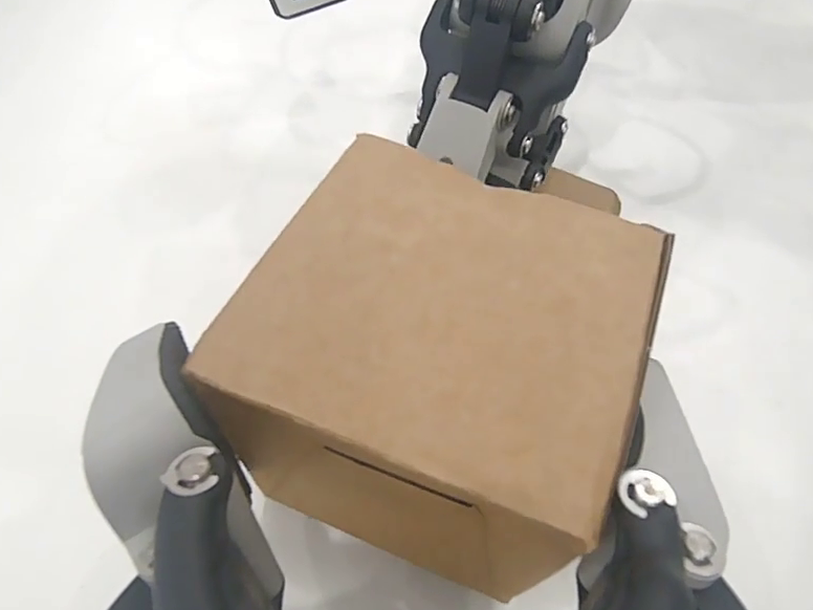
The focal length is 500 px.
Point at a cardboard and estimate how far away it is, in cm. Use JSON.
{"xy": [424, 371], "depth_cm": 9.6}
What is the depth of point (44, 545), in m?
0.14
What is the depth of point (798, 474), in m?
0.17
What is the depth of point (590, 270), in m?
0.11
